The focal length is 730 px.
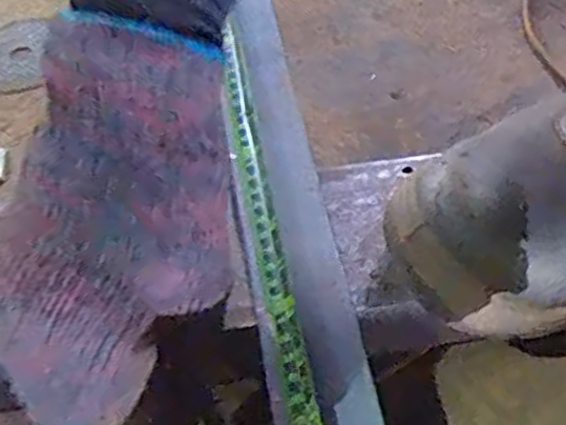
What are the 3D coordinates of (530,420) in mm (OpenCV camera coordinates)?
(128, 105, 369)

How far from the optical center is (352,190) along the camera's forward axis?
414 millimetres

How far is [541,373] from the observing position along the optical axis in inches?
15.14

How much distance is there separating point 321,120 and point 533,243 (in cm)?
24.6

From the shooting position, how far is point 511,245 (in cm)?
30.1

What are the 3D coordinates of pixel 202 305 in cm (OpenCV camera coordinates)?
(-2.7, 3.2, 26.9)

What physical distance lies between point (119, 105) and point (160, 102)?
0.52 inches

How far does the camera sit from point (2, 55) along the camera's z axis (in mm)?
611

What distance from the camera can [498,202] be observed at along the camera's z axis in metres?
0.307

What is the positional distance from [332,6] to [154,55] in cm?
40.3

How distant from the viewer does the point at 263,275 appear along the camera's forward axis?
14.65 inches

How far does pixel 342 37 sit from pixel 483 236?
33.5 centimetres

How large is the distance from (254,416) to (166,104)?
192 millimetres

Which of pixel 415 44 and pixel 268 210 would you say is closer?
pixel 268 210

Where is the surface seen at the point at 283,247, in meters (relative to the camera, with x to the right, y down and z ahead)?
(0.002, 0.017, 0.376)

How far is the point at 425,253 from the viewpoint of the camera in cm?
31.2

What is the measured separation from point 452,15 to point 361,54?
0.094m

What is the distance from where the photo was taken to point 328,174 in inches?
16.61

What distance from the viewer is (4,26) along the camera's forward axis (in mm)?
634
